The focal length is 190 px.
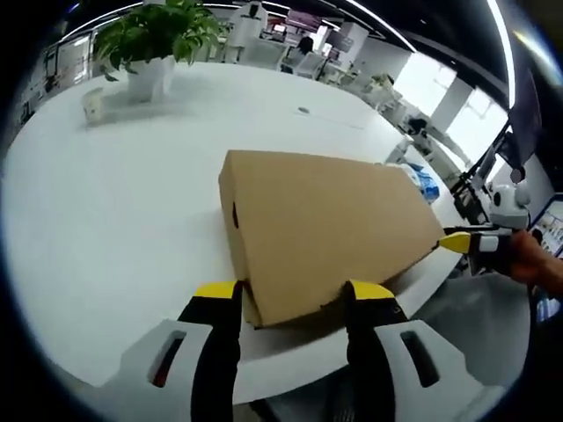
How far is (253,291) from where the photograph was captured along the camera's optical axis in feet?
0.330

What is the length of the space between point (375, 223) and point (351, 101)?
0.990 meters

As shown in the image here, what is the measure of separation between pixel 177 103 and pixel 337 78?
4158mm

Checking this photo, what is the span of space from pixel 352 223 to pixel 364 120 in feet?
2.461

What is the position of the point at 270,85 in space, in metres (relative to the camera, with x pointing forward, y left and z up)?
(0.629, 0.075, 0.468)

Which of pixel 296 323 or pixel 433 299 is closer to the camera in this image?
pixel 296 323

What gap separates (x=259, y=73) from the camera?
734 mm

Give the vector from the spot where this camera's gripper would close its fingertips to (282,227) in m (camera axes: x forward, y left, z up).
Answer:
(0.007, 0.002, 0.034)

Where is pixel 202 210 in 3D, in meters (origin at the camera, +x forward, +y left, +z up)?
(0.223, 0.112, -0.008)

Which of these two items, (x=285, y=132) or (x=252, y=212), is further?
(x=285, y=132)

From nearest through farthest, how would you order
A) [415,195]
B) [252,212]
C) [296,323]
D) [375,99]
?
[252,212]
[296,323]
[415,195]
[375,99]

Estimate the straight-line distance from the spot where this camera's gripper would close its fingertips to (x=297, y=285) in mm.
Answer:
16

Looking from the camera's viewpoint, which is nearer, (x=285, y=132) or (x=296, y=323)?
(x=296, y=323)

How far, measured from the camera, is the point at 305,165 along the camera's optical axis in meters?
0.176

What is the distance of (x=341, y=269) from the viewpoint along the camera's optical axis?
12.8 cm

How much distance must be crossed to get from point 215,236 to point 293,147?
0.251 meters

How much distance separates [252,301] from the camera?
0.101 meters

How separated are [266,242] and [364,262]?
8.2 centimetres

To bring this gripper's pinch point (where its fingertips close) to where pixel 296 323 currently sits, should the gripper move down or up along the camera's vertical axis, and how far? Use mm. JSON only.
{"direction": "down", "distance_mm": 81}

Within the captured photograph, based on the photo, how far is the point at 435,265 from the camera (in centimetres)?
30.4

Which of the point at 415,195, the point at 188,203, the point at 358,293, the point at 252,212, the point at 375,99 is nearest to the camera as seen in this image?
the point at 358,293

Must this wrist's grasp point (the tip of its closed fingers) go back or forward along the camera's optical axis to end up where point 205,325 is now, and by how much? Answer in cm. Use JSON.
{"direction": "back", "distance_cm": 6.3}

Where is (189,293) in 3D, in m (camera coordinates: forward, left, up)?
(0.157, 0.103, -0.092)

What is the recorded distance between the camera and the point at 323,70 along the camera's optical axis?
339.9 centimetres

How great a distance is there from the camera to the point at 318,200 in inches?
6.18

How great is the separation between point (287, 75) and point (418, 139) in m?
4.205

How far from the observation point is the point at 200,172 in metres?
0.258
